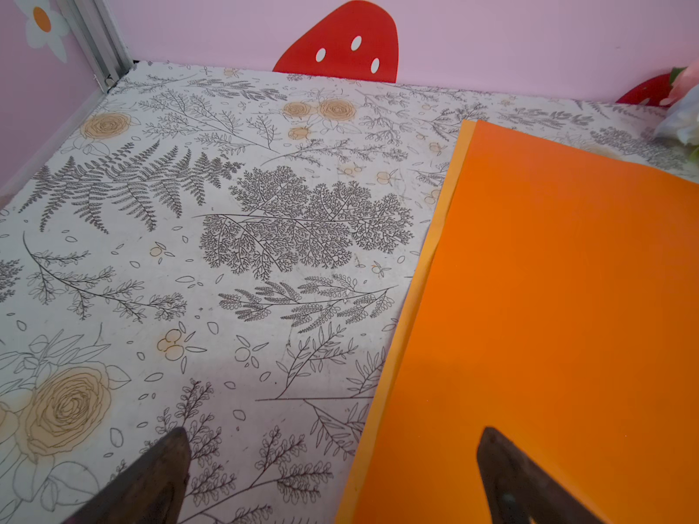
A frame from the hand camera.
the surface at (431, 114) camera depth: 0.308 metres.
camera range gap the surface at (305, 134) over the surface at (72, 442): 0.147 metres.
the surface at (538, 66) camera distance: 0.362 metres.
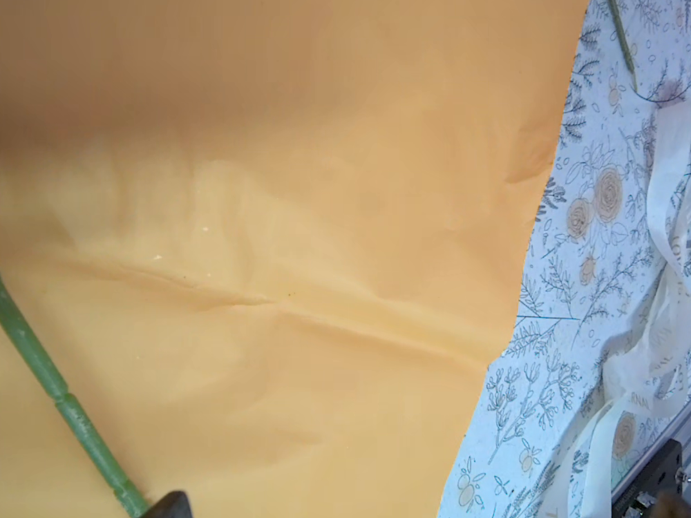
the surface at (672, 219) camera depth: 0.362 metres.
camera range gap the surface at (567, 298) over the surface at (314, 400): 0.088 metres.
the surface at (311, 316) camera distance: 0.206 metres.
